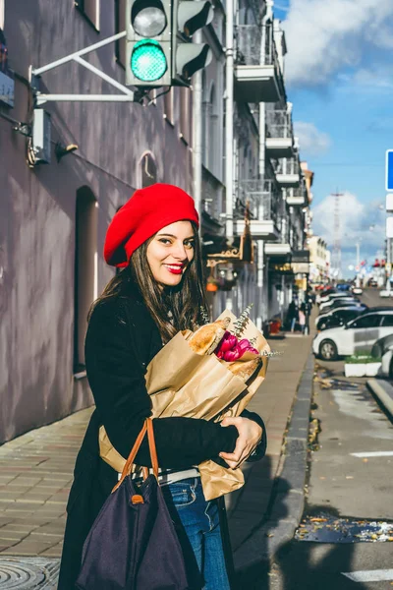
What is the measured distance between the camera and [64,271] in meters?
10.4

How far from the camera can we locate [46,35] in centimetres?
961

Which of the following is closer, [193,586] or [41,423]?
[193,586]

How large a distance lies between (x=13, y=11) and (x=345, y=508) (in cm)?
595

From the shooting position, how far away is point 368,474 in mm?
8336

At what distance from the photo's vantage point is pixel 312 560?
18.1ft

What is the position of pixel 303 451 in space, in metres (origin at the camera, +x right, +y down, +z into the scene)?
(1.18, 1.73, 9.06)

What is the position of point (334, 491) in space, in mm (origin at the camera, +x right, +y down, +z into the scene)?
(1279, 1816, 7613)

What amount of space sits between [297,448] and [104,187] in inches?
198

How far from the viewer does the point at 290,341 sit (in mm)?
32062

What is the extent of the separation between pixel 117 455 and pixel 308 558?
348cm

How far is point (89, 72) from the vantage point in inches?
445

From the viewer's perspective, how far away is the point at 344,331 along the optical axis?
25719 millimetres

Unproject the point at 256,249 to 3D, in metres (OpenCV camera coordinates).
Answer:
(2.48, -1.87, 33.69)

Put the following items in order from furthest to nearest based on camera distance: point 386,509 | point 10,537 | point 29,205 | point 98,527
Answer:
1. point 29,205
2. point 386,509
3. point 10,537
4. point 98,527

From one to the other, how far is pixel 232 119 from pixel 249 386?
21.9 meters

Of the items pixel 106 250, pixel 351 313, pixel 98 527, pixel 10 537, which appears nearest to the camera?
pixel 98 527

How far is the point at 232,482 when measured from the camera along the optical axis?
8.22ft

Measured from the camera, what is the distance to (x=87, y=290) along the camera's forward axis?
12.0 meters

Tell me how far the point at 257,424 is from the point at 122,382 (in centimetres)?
49

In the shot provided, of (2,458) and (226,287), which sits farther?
(226,287)

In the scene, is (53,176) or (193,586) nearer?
(193,586)

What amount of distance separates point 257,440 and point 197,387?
0.30 metres
